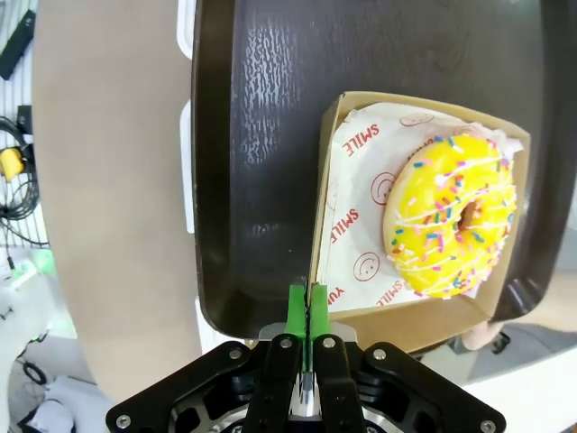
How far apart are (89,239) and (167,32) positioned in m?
0.319

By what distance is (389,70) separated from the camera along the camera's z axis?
210mm

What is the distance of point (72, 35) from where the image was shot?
33.6 cm

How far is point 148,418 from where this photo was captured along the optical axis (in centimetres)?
7.2

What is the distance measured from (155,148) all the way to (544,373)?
3.632 feet

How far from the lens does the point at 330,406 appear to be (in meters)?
0.076

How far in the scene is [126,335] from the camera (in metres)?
0.498

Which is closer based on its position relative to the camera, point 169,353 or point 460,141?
point 460,141

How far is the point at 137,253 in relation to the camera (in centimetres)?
44.9

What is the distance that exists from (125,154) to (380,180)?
366mm

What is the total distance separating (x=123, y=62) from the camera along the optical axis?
36.0cm

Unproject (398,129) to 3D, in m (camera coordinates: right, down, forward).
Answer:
(0.057, -0.050, 0.161)

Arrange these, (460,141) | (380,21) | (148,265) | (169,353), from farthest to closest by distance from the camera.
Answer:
(169,353) > (148,265) > (380,21) > (460,141)

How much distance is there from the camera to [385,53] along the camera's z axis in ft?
0.674

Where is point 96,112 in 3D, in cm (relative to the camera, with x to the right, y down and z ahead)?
(-26.7, -15.5, 37.8)

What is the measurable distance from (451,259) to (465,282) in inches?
1.08

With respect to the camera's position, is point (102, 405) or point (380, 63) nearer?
point (380, 63)
